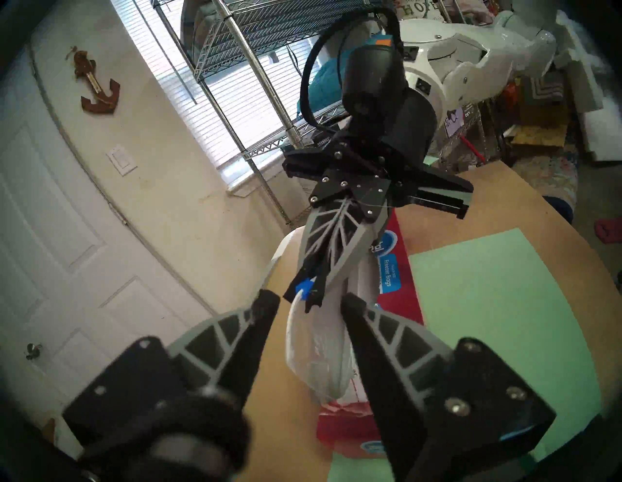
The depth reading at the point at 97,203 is 794 mm.
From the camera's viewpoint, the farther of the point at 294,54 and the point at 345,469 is the point at 294,54.
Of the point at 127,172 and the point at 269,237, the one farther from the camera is the point at 269,237.
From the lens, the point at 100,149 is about 746 mm away.
